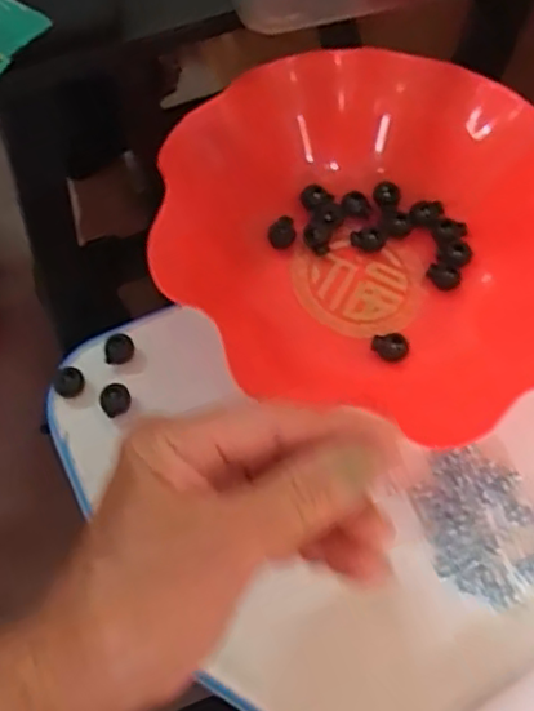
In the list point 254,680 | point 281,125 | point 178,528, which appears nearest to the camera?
point 178,528

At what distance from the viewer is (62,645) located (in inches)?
10.39

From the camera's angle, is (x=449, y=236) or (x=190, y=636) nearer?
(x=190, y=636)

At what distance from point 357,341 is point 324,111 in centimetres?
13.9

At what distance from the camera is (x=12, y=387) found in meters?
1.07

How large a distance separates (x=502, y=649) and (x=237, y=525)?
0.564 feet

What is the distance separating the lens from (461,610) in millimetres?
391

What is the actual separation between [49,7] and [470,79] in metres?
0.23

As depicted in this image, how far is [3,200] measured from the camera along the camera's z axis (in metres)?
1.26

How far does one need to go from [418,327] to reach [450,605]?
14.4 cm

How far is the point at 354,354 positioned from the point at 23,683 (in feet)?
0.80

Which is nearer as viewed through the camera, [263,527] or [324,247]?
[263,527]

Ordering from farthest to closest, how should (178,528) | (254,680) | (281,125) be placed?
(281,125)
(254,680)
(178,528)

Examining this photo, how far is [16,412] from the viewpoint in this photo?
1079 mm

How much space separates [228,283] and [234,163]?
0.07 metres

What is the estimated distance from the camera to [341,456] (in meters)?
0.29

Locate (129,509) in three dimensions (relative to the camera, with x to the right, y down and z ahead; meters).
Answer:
(-0.045, 0.050, 0.275)

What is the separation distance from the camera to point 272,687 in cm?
36.4

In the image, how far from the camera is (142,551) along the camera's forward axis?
27.0 cm

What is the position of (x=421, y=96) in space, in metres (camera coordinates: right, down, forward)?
(0.090, -0.151, 0.474)

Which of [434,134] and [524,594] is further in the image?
[434,134]

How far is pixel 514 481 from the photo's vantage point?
0.42 meters

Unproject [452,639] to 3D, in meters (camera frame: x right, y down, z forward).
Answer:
(0.081, 0.124, 0.386)
